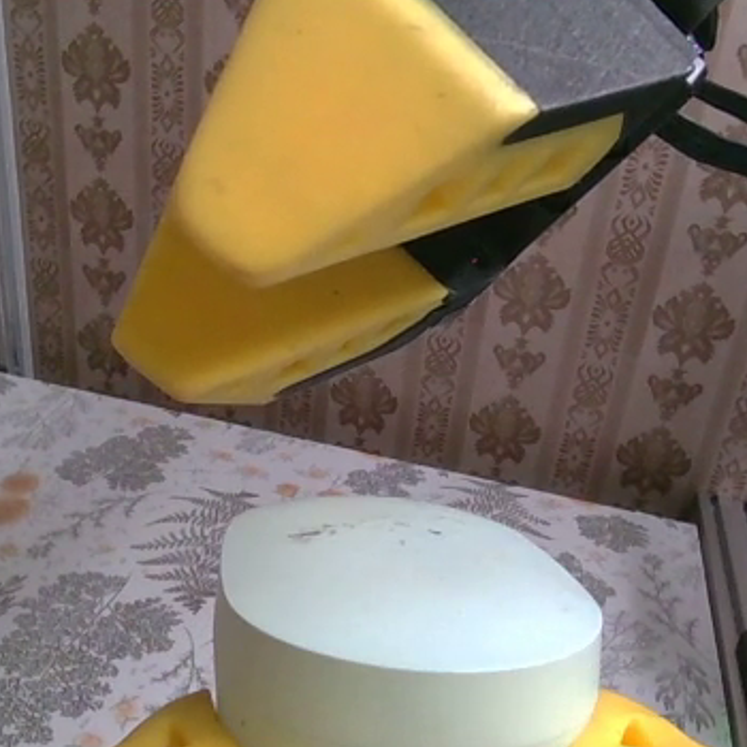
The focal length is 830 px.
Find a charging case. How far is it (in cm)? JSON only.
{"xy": [406, 649], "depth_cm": 7.3}
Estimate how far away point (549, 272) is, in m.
0.726
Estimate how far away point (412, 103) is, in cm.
9.0
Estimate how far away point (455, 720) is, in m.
0.071
